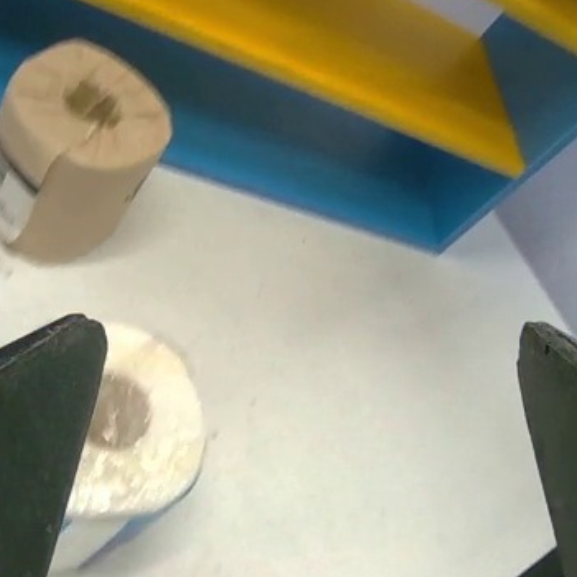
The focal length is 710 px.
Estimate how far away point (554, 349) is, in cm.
12.5
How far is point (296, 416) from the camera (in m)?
0.55
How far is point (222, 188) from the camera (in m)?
0.64
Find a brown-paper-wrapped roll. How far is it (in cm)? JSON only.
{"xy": [81, 132], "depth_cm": 43.9}
